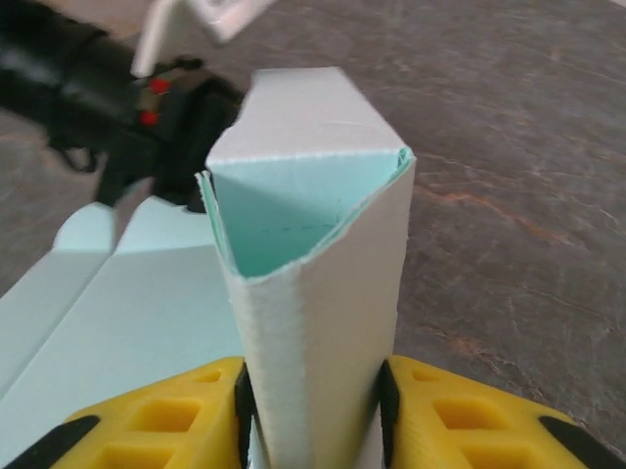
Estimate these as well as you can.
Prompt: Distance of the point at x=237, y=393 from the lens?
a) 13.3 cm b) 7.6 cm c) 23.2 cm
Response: b)

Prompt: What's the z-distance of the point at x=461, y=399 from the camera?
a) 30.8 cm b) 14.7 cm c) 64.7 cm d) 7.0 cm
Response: d)

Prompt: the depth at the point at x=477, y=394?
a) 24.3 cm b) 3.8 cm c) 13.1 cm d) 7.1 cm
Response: d)

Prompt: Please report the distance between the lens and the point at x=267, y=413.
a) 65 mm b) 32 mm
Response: a)

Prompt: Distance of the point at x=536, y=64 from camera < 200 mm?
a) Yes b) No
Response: b)

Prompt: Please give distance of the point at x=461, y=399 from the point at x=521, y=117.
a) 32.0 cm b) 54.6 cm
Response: a)

